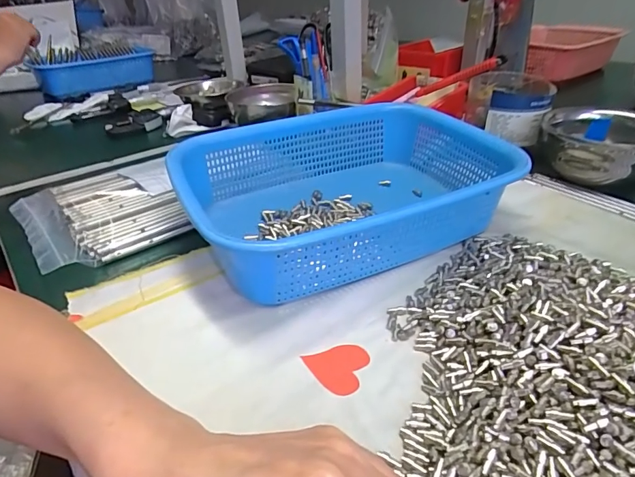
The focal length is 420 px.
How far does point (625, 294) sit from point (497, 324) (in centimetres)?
10.0

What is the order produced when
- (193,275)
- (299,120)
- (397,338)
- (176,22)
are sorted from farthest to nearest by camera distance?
(176,22) > (299,120) > (193,275) > (397,338)

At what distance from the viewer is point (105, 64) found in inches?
40.16

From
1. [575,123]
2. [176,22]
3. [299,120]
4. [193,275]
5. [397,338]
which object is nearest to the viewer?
[397,338]

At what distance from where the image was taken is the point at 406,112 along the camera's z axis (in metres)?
0.474

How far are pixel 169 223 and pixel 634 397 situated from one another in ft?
1.232

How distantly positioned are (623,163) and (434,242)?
0.726ft

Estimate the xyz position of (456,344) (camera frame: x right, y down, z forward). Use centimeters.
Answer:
(8.9, 6.8, 27.2)

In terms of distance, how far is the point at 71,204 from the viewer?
0.429 meters

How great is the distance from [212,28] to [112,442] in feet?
5.426

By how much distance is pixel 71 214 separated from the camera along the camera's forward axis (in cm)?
42.0

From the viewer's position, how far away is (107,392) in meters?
0.201

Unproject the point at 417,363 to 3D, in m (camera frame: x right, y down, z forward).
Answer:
(0.063, 0.079, 0.269)

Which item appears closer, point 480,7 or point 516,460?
point 516,460

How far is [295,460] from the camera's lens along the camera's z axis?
154 millimetres

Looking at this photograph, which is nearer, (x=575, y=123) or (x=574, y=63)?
(x=575, y=123)

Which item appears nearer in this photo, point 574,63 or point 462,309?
point 462,309

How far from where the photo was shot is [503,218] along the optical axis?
0.407 metres

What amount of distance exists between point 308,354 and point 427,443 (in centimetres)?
9.0

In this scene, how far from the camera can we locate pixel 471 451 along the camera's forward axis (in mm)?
213

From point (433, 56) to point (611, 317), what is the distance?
59.3 centimetres

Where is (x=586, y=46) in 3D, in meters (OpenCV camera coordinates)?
(0.499, -0.356, 0.788)

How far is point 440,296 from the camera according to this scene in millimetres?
311
